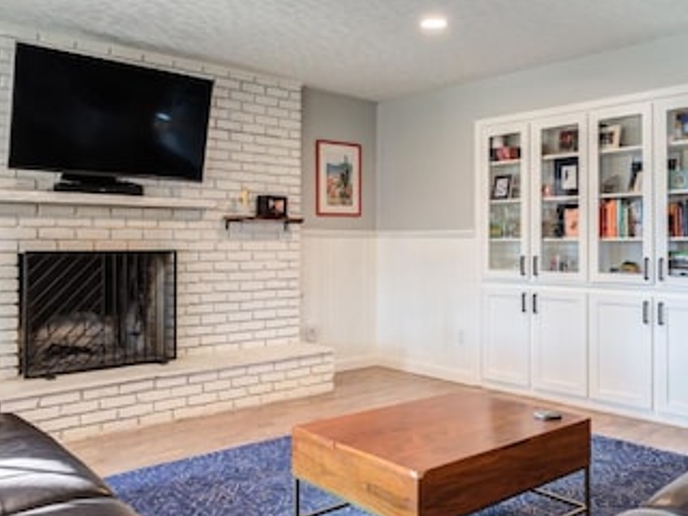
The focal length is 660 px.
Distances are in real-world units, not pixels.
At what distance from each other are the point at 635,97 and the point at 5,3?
384 centimetres

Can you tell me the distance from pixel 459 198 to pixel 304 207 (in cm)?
132

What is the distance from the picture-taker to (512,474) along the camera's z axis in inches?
88.3

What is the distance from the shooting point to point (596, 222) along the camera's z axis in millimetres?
4432

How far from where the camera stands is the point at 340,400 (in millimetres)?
4748

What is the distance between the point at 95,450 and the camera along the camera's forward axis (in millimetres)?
3729

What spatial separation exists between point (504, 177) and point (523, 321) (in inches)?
44.4

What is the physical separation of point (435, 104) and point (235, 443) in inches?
129

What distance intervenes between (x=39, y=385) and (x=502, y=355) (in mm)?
3189

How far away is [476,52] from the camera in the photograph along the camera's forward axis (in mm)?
4469

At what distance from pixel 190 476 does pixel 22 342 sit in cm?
156

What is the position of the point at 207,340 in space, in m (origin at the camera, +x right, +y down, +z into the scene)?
(-0.99, 0.60, 4.93)

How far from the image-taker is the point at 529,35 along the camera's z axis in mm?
4071

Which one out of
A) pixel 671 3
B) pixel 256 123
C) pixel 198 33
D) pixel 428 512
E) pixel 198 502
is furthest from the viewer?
pixel 256 123

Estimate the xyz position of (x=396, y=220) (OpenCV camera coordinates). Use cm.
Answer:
(49, -35, 593)

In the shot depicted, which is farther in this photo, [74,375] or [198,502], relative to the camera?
[74,375]

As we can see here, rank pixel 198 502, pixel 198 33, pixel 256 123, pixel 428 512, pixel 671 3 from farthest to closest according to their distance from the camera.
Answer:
pixel 256 123
pixel 198 33
pixel 671 3
pixel 198 502
pixel 428 512

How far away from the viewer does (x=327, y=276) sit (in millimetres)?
5790

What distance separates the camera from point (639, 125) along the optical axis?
4.25 m

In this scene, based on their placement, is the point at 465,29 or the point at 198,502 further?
the point at 465,29

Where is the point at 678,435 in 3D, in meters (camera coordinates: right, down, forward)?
(1.99, 1.05, 3.82)

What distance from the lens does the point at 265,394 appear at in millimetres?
4736

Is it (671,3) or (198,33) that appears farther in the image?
(198,33)
